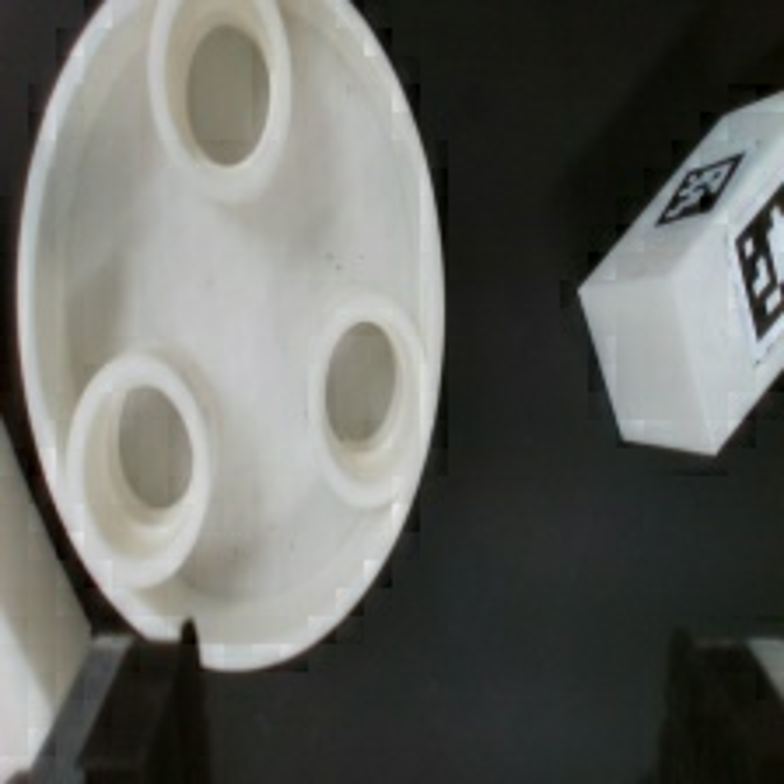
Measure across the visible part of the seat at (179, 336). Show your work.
Actual size ~ 10.0 cm
Opposite edges: (19, 336), (442, 336)
Size in pixels = 442 - 19 = 423 px
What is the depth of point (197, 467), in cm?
13.6
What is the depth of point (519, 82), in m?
0.18
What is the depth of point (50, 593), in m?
0.15
